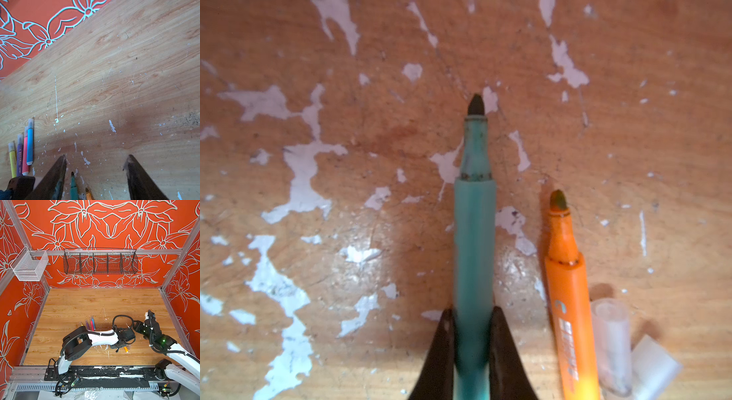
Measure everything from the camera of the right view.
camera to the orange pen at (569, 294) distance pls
8.8 cm
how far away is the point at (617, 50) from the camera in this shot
8.1 cm
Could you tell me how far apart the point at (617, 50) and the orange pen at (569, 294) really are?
8.8 cm
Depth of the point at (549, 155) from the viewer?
8.8 cm
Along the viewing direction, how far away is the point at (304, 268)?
8.8 cm
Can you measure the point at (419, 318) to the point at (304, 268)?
4.9 cm
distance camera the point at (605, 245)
10.0 cm
